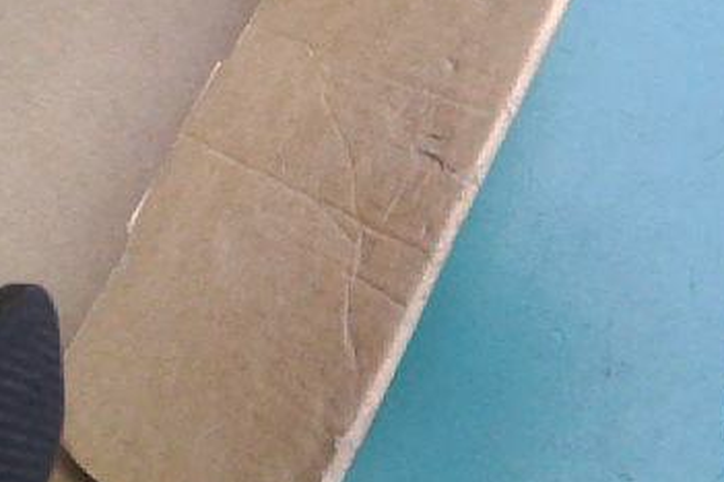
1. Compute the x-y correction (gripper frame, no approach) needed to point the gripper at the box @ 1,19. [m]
left: 0.140 meters / down: 0.031 meters
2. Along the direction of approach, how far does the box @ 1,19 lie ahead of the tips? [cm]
24.8 centimeters
